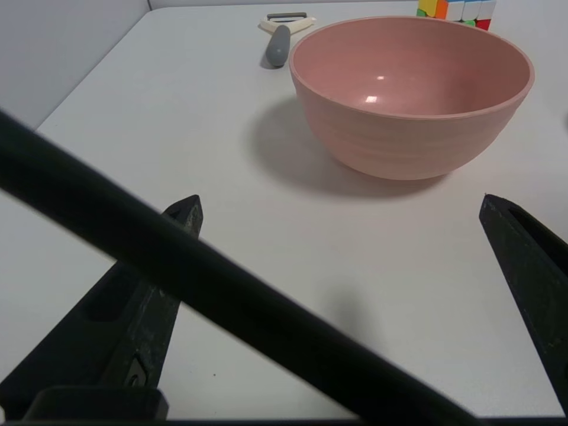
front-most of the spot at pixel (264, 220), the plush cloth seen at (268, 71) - not in the image
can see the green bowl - false
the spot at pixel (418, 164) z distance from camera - 21.3 centimeters
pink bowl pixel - (411, 97)
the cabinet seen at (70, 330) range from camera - not in view
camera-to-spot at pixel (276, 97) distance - 36.1 centimeters
